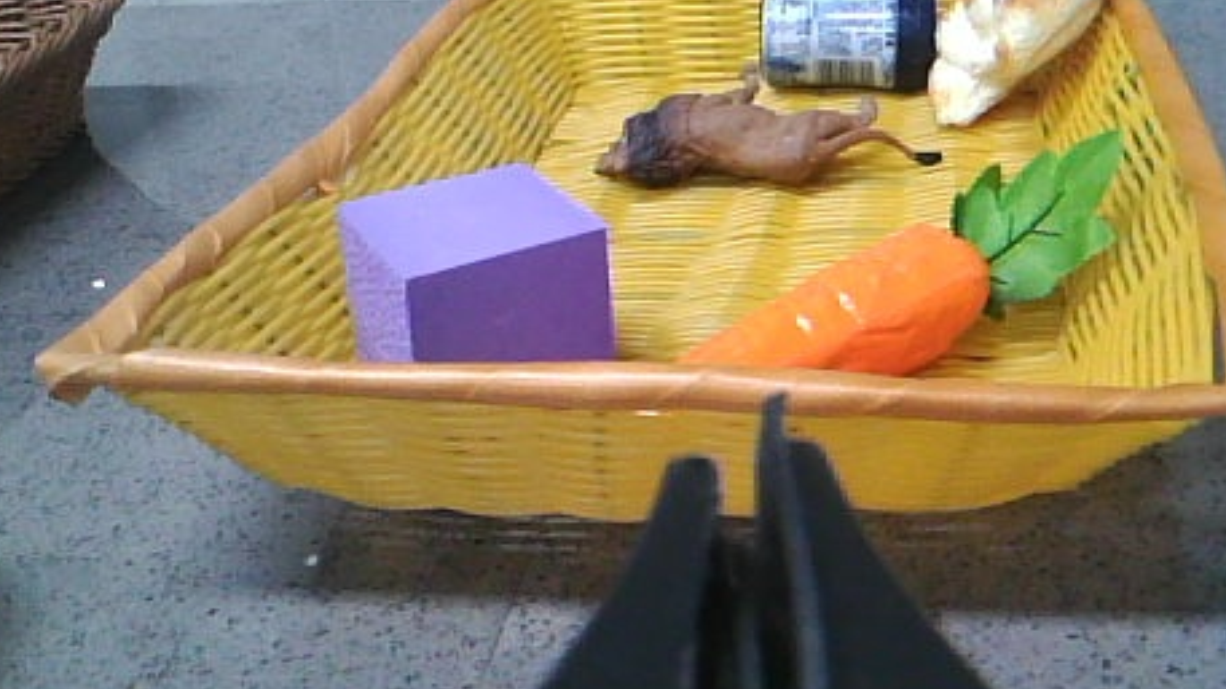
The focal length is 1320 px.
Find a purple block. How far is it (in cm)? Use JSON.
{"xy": [476, 264], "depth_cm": 33.6}
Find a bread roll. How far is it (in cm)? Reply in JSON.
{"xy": [1015, 20], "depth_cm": 50.2}
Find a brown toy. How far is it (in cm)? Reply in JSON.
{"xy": [733, 143], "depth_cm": 52.9}
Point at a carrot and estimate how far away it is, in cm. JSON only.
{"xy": [854, 309], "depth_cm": 36.4}
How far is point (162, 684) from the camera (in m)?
0.331
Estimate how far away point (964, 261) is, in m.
0.386
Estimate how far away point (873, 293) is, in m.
0.369
